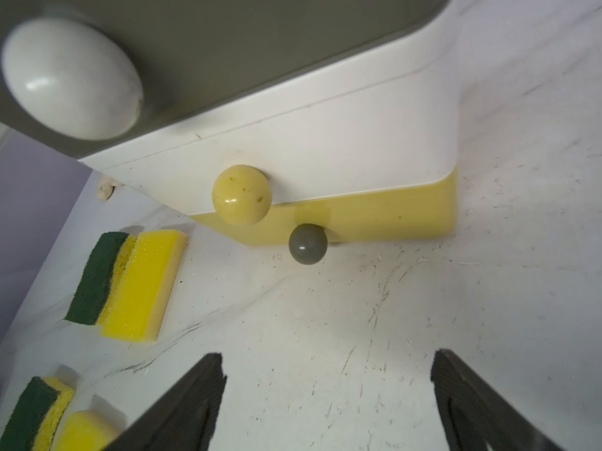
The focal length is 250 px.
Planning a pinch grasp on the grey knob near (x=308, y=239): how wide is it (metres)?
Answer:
0.028 m.
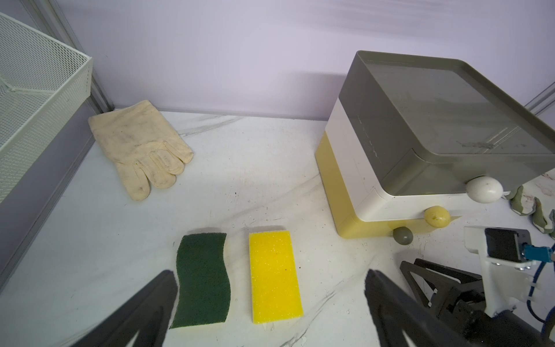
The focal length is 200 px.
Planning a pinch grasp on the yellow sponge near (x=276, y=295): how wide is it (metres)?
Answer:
0.067 m.
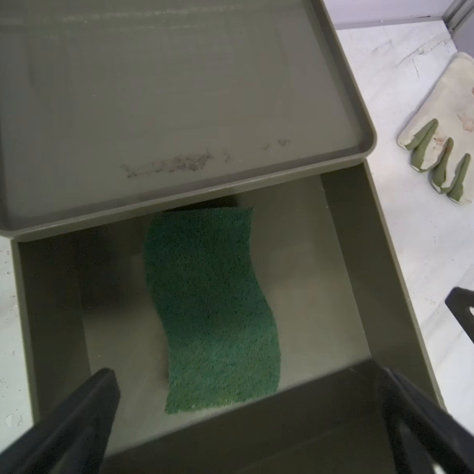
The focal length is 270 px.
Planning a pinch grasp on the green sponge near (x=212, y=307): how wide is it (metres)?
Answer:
0.065 m.
